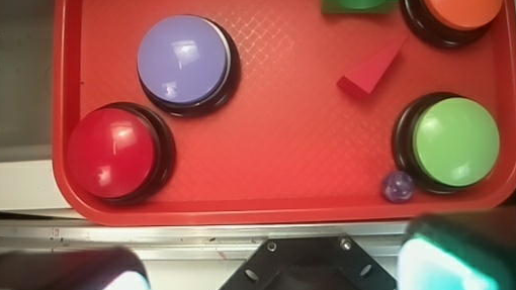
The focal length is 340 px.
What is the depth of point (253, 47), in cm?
29.4
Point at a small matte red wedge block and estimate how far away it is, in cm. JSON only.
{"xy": [370, 70], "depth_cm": 26.5}
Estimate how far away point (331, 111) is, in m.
0.291
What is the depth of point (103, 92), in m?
0.295
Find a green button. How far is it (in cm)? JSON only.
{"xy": [454, 140], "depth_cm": 25.5}
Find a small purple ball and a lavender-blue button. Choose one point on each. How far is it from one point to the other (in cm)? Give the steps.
Small purple ball: at (398, 185), depth ~ 26.9 cm
Lavender-blue button: at (185, 61), depth ~ 26.2 cm
Difference across the image ~ 19.7 cm
Depth difference = 26.9 - 26.2 = 0.7 cm
Total distance = sqrt(difference across the image**2 + depth difference**2) = sqrt(19.7**2 + 0.7**2) = 19.7 cm
